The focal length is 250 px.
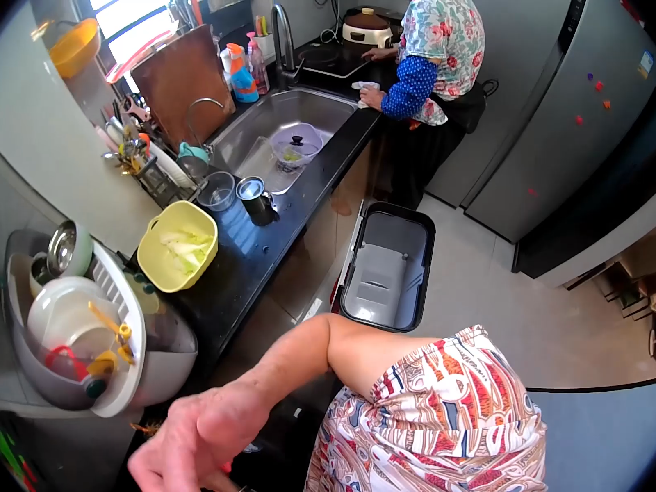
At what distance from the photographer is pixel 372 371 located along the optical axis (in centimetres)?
22.5

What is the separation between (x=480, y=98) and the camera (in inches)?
23.90

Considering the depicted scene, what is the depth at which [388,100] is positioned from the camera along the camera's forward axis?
2.190ft

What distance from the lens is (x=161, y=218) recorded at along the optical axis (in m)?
0.56

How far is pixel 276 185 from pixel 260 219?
0.930ft

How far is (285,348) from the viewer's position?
0.25 metres

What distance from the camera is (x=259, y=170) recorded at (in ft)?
3.17

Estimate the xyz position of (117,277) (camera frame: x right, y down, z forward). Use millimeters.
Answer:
(-366, 56, 325)

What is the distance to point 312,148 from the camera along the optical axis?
0.98 m

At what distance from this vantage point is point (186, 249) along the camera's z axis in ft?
1.92

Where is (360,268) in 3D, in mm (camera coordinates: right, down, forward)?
(112, 75, 862)

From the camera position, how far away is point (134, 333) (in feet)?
0.93

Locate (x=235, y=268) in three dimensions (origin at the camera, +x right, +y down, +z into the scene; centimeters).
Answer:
(-22.6, 5.6, 58.9)

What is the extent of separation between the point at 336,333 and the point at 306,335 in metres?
0.04

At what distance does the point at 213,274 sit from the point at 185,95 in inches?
22.56

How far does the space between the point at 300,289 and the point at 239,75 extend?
99.2 centimetres
